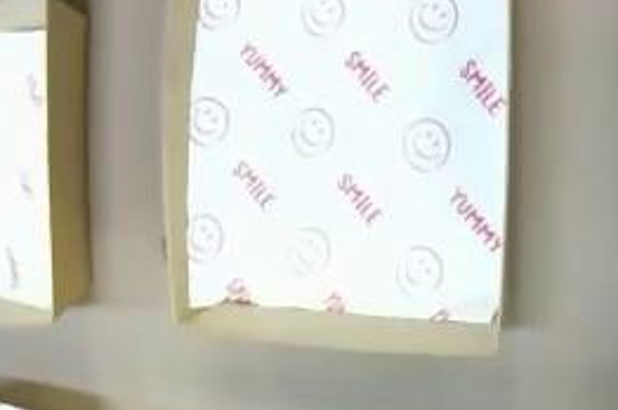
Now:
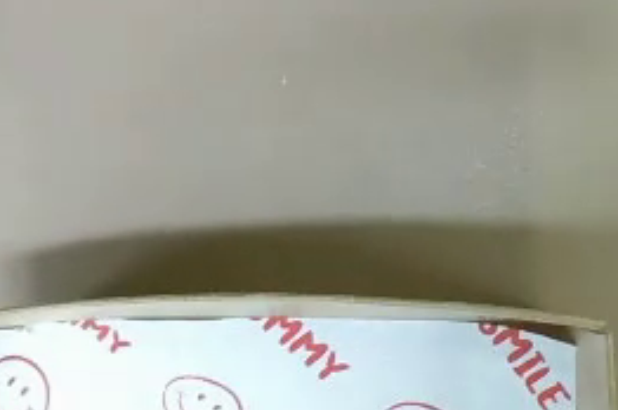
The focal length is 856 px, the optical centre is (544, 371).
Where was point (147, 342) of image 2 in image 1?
out of view
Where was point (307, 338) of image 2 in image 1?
out of view
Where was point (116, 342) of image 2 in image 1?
out of view
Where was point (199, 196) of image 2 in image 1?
out of view
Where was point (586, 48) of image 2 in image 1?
out of view
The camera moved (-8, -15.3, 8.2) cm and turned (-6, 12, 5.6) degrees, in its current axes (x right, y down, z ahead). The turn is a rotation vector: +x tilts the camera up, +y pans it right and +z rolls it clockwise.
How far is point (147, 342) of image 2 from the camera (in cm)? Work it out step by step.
Match in image 1: out of view, so can't triangulate
Depth ≈ 15.6 cm
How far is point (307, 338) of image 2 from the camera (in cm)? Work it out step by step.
Match in image 1: out of view, so can't triangulate
Depth ≈ 15.3 cm
